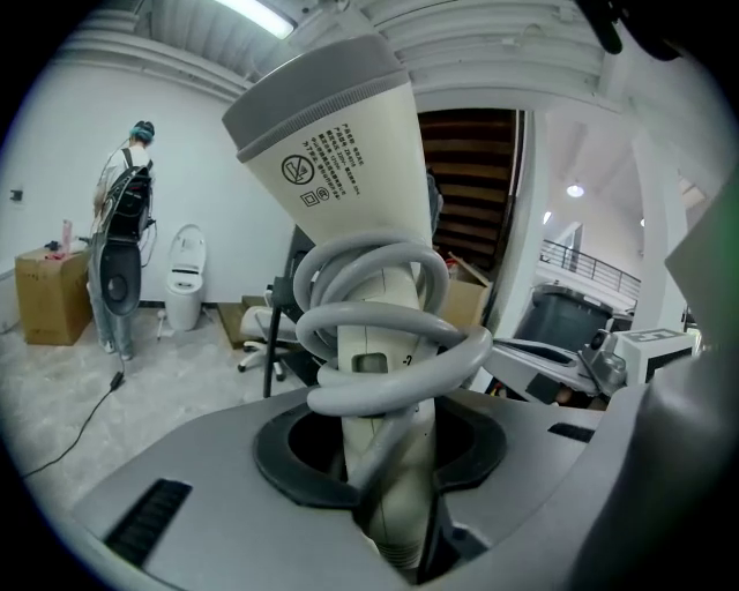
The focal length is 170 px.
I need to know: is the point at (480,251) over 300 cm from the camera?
no
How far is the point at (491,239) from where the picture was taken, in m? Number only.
2.001
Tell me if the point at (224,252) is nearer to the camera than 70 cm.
no
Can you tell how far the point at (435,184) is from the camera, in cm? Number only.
138.3
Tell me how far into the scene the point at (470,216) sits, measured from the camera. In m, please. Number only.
1.943
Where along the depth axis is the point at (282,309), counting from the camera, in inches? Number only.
32.7
